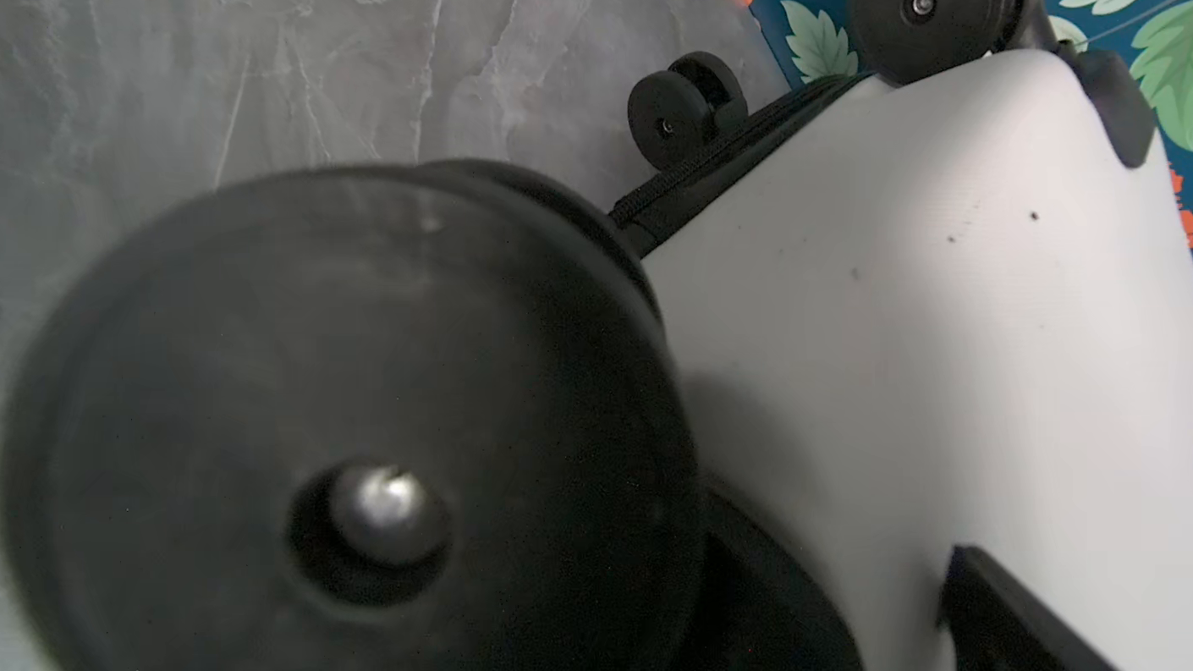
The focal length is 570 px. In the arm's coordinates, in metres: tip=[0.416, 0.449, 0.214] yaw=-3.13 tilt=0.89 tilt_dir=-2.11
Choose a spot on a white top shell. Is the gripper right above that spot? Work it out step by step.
White top shell: pixel (915, 338)
Spot straight below the gripper: (415, 479)
Gap right in the image: about 0.038 m
Gap up in the image: about 0.038 m
Image right, in the arm's axes = (cos(yaw), sin(yaw)) = (cos(-3.13), sin(-3.13)) = (-1.000, -0.012)
Image up, in the arm's axes = (-sin(yaw), cos(yaw)) = (0.012, -1.000)
Move = gap right * image right + gap up * image up = 0.038 * (-1.000, -0.012) + 0.038 * (0.012, -1.000) = (-0.038, -0.038) m
Target = tip + move = (0.416, 0.449) + (-0.038, -0.038) = (0.378, 0.411) m
Distance to move = sqrt((-0.038)^2 + (-0.038)^2) = 0.054 m
Lined up (within 0.02 m)? 0.054 >= 0.02, so no
